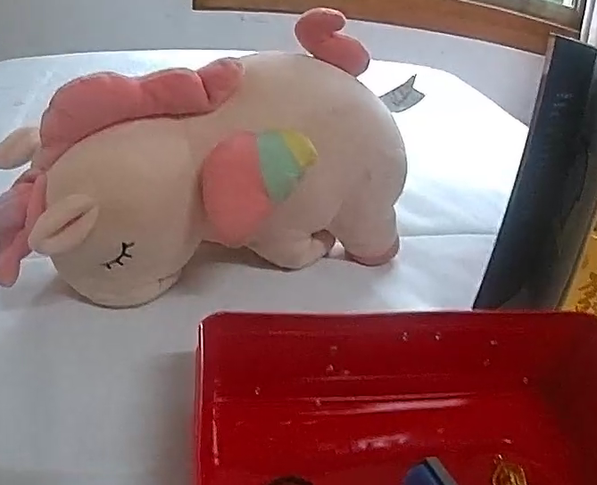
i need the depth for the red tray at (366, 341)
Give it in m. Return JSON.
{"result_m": 0.296}

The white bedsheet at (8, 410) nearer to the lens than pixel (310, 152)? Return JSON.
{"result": true}

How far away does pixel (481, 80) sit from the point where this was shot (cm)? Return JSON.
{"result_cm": 194.4}

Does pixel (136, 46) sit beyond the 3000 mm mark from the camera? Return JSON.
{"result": false}

